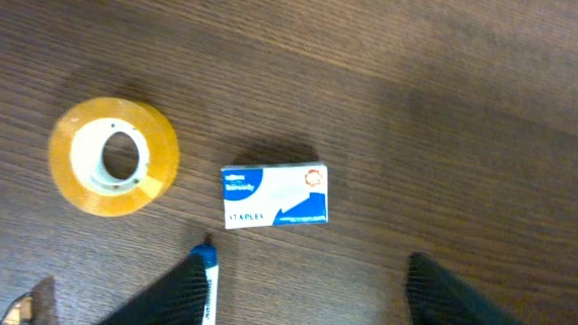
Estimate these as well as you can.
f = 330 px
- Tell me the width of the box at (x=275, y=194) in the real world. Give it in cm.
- Looks like 3 cm.
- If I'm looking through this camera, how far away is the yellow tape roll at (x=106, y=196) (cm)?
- 15 cm from the camera.
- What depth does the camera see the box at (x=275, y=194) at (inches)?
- 6 in from the camera.
